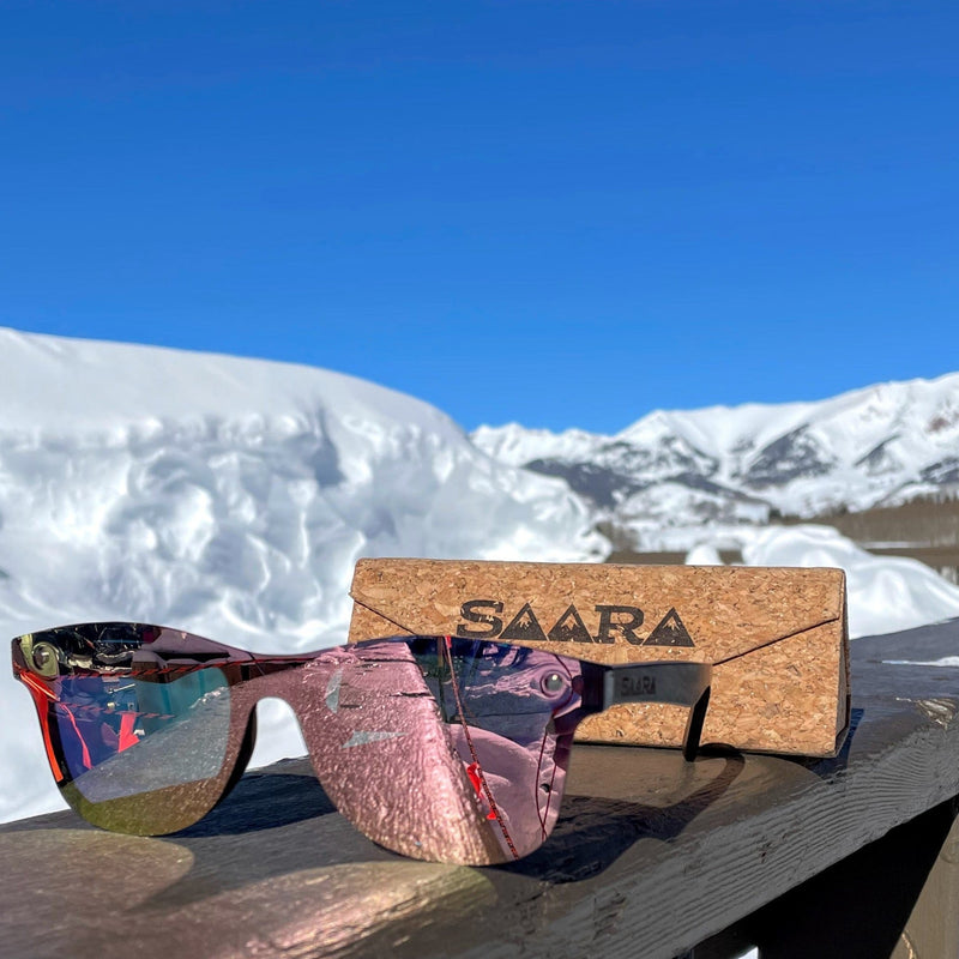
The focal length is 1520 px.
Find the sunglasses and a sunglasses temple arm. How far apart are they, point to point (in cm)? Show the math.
Sunglasses: at (359, 728), depth ≈ 39.6 cm
Sunglasses temple arm: at (663, 692), depth ≈ 41.9 cm
Difference in the image plane ≈ 8.2 cm
Depth difference = 41.9 - 39.6 = 2.3 cm
Distance = sqrt(difference in the image plane^2 + depth difference^2) = sqrt(8.2^2 + 2.3^2) = 8.5 cm
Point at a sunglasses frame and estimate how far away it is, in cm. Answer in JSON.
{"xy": [319, 718], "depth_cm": 40.2}
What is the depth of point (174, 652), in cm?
41.6
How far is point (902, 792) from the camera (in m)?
0.536
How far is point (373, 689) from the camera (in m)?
0.398
